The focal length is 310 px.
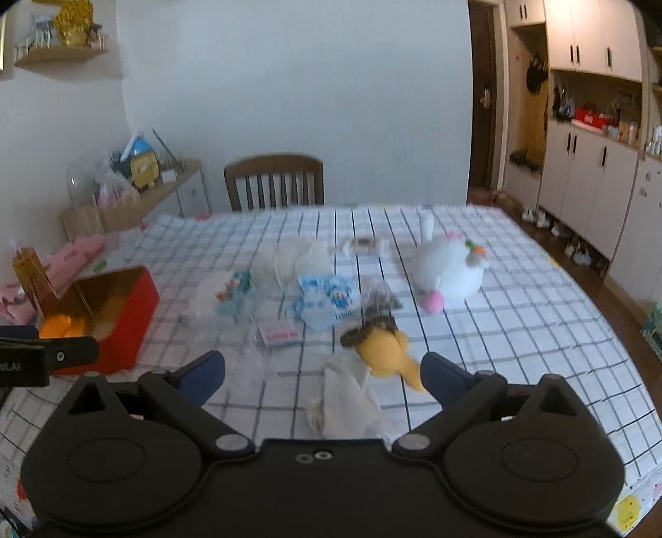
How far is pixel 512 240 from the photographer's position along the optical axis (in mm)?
558

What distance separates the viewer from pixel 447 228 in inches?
24.15

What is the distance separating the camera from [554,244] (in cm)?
200.0

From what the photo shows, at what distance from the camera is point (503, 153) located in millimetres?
2574

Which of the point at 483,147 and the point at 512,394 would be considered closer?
the point at 512,394

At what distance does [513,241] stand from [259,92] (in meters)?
1.145

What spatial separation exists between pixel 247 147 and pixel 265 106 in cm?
20.9

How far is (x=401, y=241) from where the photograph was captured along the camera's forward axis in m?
0.577

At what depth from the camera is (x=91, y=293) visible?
454mm

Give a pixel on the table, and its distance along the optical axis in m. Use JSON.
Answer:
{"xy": [516, 330], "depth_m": 0.357}

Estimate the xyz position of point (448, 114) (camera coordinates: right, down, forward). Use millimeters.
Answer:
(565, -774, 1179)

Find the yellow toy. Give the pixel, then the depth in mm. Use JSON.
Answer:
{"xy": [382, 345], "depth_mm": 325}

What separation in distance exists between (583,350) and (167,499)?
468 millimetres

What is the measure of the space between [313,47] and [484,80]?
7.513 feet

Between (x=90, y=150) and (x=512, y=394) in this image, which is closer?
(x=512, y=394)

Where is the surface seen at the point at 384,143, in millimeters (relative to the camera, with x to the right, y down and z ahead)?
(265, -626, 1267)

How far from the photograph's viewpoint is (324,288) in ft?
1.478

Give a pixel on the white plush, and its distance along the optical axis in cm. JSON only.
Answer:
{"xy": [451, 269], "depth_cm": 38.2}

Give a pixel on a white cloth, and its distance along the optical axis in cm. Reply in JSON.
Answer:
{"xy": [348, 397], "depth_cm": 27.6}

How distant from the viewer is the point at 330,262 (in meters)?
0.531

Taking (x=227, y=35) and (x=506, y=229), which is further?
(x=227, y=35)
